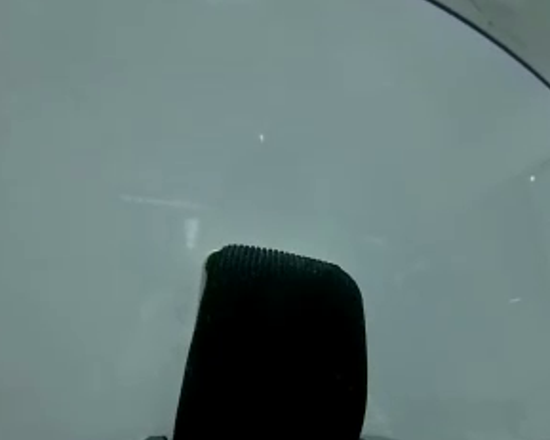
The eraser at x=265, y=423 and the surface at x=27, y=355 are 4 in apart.
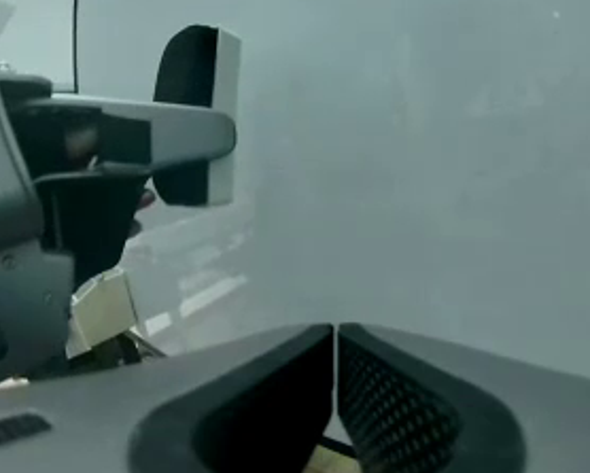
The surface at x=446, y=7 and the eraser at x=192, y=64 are 6 in apart.
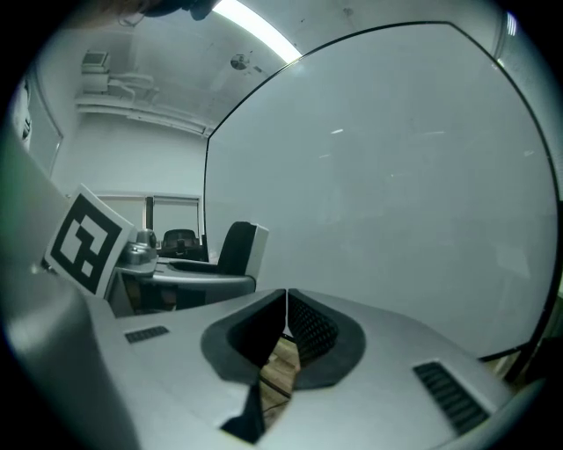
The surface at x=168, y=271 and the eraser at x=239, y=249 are 3 in apart.
